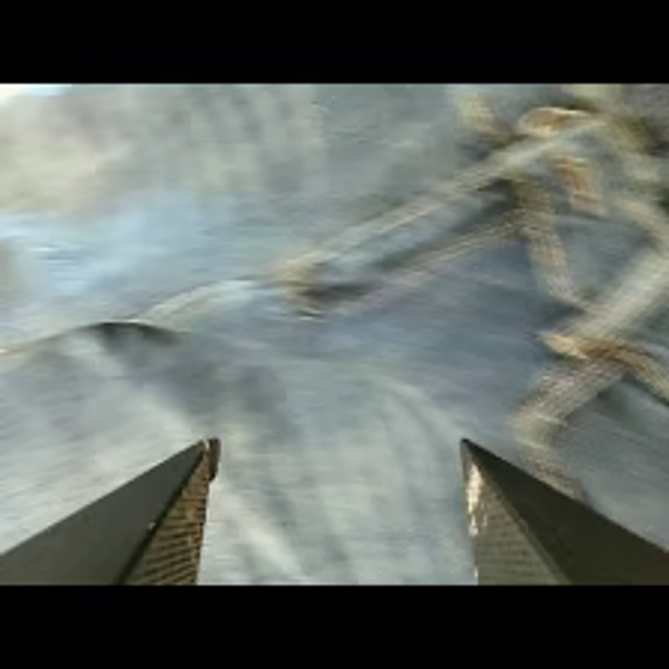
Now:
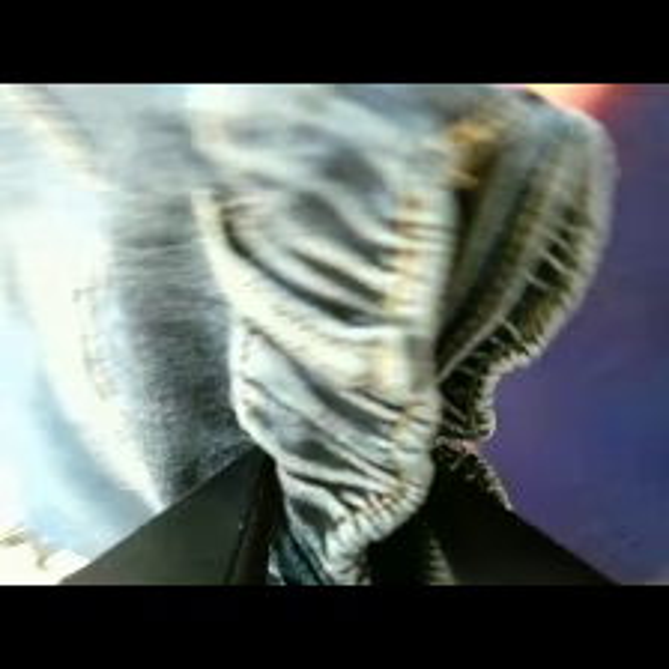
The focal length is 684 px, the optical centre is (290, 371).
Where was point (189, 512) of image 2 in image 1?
on the gripper
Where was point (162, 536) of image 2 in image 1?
on the gripper
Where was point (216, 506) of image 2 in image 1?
on the gripper
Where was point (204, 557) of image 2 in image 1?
on the gripper
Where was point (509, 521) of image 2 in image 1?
on the gripper
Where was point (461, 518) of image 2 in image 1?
on the gripper
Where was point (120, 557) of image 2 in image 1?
on the gripper
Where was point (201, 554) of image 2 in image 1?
on the gripper
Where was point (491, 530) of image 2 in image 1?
on the gripper
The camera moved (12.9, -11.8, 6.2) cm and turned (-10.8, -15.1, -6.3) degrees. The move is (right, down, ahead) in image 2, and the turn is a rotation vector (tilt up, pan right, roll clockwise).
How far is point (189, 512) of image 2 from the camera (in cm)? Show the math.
Same point in image 1: it moves with the camera, so can't triangulate
Depth: about 12.8 cm
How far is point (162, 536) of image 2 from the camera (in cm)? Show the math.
Same point in image 1: it moves with the camera, so can't triangulate
Depth: about 11.8 cm
